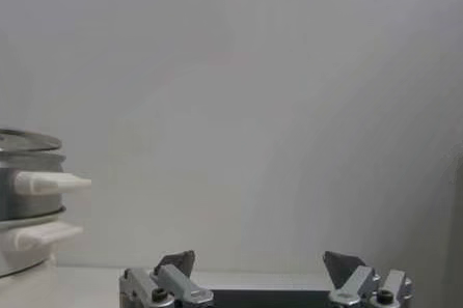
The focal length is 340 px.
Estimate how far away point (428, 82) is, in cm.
74.6
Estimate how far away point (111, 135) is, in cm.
70.2
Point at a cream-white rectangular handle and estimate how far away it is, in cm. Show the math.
Position in the image: (34, 184)
Edge pixels: (15, 183), (90, 183)
Size in the image = 90 − 15 = 75 px
True size ≈ 8.5 cm
Depth = focal length × true size / size in the image = 340 × 8.5 / 75 = 38.5 cm
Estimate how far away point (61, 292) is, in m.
0.558
